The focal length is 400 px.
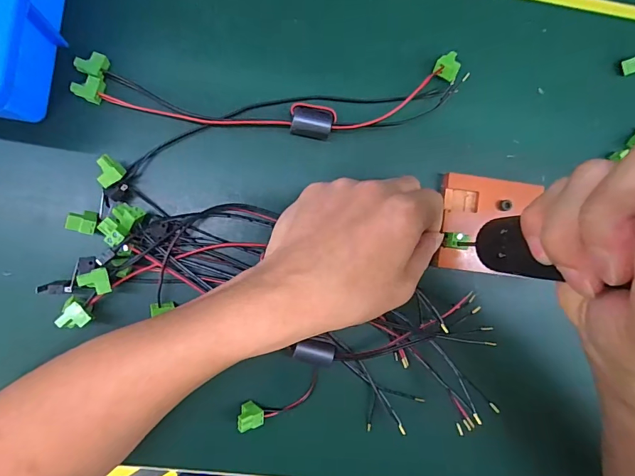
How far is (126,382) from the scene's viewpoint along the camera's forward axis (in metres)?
0.207

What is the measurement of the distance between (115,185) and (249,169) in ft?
0.304

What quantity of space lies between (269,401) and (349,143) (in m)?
0.203

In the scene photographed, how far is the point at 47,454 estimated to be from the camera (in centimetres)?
19.9

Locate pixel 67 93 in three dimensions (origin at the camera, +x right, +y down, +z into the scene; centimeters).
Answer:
(-17.6, -10.2, 27.0)

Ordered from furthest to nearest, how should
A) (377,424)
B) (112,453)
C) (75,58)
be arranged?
(377,424)
(75,58)
(112,453)

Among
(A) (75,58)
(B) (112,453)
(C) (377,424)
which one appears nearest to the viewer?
(B) (112,453)

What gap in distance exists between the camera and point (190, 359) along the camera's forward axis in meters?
0.216

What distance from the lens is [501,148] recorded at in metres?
0.326

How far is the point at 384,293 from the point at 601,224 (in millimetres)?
111

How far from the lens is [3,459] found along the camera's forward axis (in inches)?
7.60

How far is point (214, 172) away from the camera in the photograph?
28.9 cm

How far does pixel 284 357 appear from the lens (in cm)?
30.6

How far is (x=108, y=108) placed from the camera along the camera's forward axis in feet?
0.922

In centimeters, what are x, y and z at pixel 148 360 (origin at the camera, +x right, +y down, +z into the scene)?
(-9.2, 6.7, 21.2)

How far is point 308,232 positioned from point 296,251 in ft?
0.050

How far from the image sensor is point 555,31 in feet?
1.072

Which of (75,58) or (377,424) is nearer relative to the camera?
(75,58)

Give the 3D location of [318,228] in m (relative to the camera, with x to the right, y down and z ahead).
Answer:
(0.000, -0.006, 0.243)

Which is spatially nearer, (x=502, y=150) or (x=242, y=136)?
(x=242, y=136)

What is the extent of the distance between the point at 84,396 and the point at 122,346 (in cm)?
3.0

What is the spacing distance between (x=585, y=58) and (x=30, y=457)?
462 mm

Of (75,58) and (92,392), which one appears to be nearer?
(92,392)
